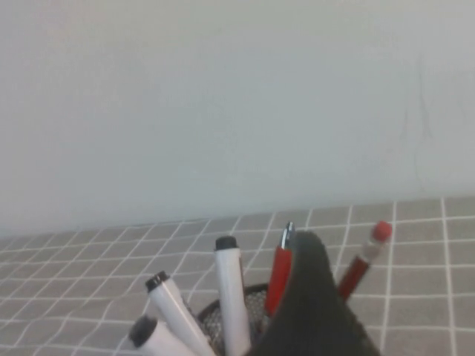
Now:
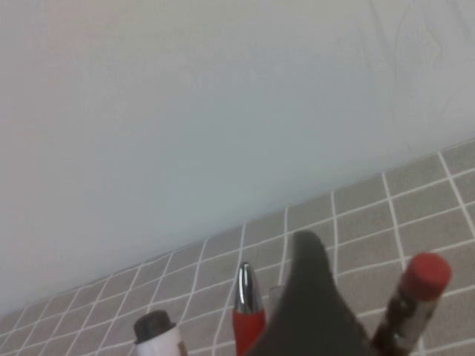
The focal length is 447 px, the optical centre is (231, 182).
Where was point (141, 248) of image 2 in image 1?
[186, 209]
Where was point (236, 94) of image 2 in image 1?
[298, 111]
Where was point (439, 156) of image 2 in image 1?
[440, 200]
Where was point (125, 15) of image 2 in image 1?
[233, 30]
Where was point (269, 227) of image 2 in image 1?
[294, 219]
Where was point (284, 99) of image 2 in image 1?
[334, 124]
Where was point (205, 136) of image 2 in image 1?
[264, 136]
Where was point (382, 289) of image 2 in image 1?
[368, 282]
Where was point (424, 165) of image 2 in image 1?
[429, 205]
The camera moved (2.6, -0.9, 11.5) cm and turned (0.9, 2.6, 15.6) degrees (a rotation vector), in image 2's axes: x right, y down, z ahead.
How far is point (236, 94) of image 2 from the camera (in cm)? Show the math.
In image 1: (298, 111)
Lens distortion: small
With the camera's turn undone = (298, 111) rotated by (-0.9, -2.6, -15.6) degrees = (257, 106)
Parallax in x = 257 - 236 = 21 px
Pixels from centre = 257 - 231 = 26 px
Depth = (focal length × move right - pixels from centre × move ahead) / parallax = (447 × 2.6 - 26 × 11.5) / 21 = (1162.2 - 299) / 21 = 863.2 / 21 = 41.1 cm
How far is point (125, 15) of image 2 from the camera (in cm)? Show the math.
In image 1: (233, 30)
Lens distortion: small
With the camera's turn undone = (233, 30) rotated by (-0.9, -2.6, -15.6) degrees = (173, 45)
Parallax in x = 173 - 125 = 48 px
Pixels from centre = 173 - 231 = -58 px
Depth = (focal length × move right - pixels from centre × move ahead) / parallax = (447 × 2.6 - (-58) × 11.5) / 48 = (1162.2 - (-667)) / 48 = 1829.2 / 48 = 38.1 cm
